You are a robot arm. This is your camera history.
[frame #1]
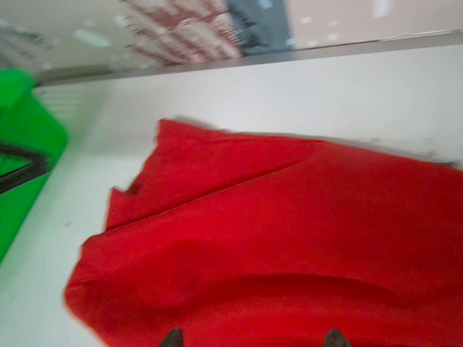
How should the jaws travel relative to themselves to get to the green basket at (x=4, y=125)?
33 cm left; 1 cm up; 29 cm forward
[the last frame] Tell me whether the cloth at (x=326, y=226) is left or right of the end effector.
right
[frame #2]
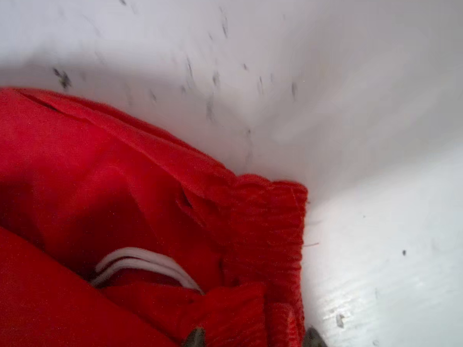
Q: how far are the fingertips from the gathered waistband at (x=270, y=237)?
approx. 5 cm
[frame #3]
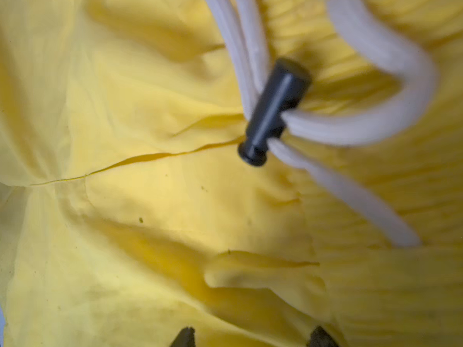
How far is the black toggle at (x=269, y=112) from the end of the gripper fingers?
approx. 7 cm
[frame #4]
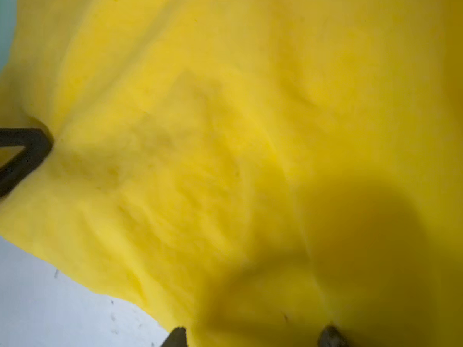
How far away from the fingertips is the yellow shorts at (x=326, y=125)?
approx. 8 cm
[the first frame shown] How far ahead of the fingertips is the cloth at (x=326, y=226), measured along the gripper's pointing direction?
approx. 14 cm
